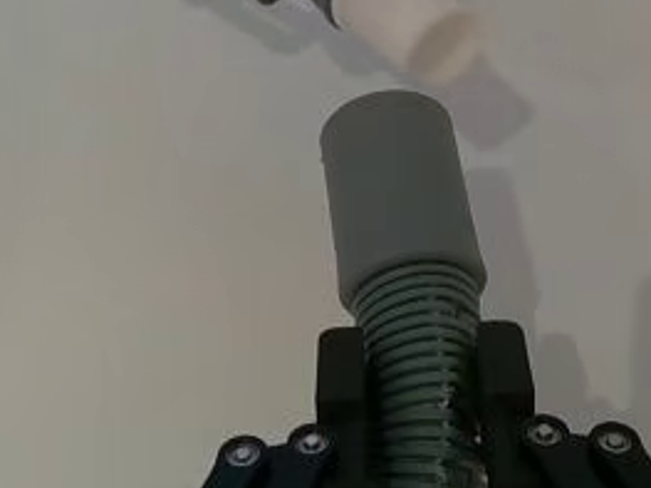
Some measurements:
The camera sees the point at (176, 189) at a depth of 11.4 in.
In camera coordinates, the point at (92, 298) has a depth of 10.8 in.
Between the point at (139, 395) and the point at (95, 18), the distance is 5.9 in.
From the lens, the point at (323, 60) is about 12.1 in away.
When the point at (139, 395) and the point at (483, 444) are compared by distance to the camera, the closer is the point at (483, 444).
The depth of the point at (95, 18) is 13.4 in.
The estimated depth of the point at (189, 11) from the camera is 13.1 in.
